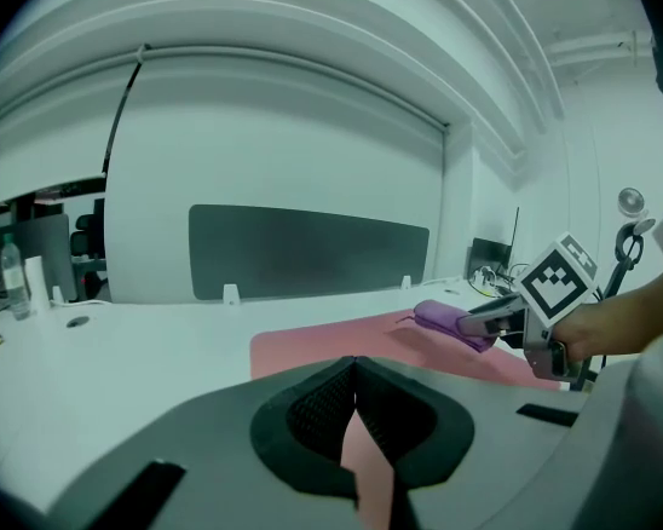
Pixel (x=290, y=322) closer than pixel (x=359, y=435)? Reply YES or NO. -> NO
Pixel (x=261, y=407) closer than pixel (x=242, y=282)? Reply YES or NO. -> YES
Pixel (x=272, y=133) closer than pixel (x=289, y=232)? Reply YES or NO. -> NO
